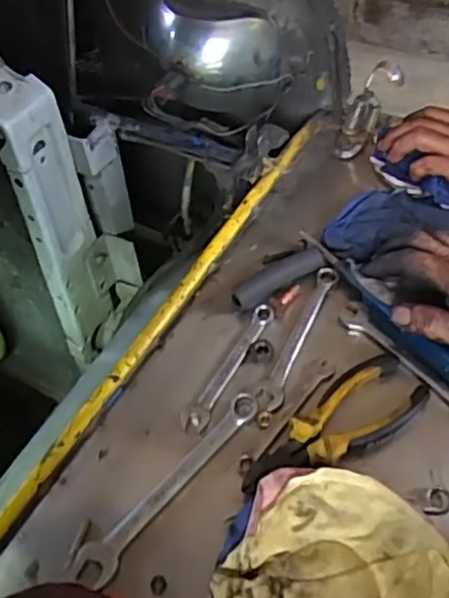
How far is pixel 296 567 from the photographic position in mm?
448

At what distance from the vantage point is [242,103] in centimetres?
78.3

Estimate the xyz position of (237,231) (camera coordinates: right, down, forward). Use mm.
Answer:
(13, -67, 649)

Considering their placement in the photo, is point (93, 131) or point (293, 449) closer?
point (293, 449)

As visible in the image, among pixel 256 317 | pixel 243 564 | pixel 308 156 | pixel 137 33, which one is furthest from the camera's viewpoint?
pixel 137 33

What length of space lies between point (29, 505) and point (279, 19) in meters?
0.530

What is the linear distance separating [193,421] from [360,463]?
130 mm

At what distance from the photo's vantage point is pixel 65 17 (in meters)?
0.749

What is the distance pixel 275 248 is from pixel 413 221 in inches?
5.29

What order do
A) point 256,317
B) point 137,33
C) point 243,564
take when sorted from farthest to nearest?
point 137,33 > point 256,317 > point 243,564

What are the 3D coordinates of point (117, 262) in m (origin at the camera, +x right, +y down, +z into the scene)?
(-0.145, -0.051, 0.902)

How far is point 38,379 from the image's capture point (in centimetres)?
115.9

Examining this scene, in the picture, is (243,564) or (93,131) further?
(93,131)

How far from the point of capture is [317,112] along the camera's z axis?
775mm

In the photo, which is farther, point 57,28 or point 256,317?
point 57,28

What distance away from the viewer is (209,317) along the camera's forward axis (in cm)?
60.0

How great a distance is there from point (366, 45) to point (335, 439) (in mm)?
1861

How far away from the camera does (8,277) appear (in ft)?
3.079

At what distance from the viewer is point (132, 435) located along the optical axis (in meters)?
0.533

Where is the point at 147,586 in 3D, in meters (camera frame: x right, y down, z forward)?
(-0.050, 0.187, 0.466)

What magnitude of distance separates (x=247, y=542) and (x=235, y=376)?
0.466ft

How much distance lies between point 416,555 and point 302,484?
84 mm

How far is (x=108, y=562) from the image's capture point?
471 millimetres
